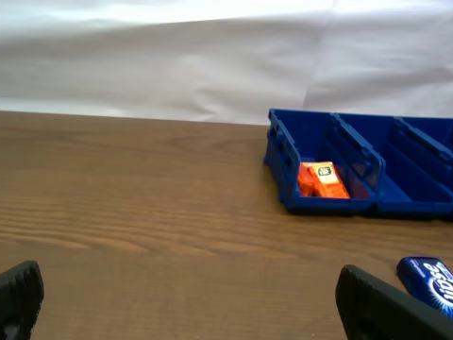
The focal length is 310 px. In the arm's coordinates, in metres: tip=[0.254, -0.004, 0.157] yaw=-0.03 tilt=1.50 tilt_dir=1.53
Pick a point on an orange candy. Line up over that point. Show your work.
Orange candy: pixel (322, 179)
Where the gripper would land: below the picture
Error right in the picture ≈ 0.169 m
Error up in the picture ≈ 0.277 m
Picture right, in the arm's axes = (cos(yaw), sin(yaw)) = (cos(-0.03), sin(-0.03)) = (1.000, -0.030)
Picture up, in the arm's axes = (-sin(yaw), cos(yaw)) = (0.030, 1.000)
Move = error right * picture right + error up * picture up = 0.169 * (1.000, -0.030) + 0.277 * (0.030, 1.000) = (0.177, 0.272) m
Target = tip + move = (0.254, -0.004) + (0.177, 0.272) = (0.431, 0.268) m
Distance to move = sqrt(0.177^2 + 0.272^2) = 0.325 m
Lined up to begin with (within 0.02 m)? 0.325 >= 0.02, so no
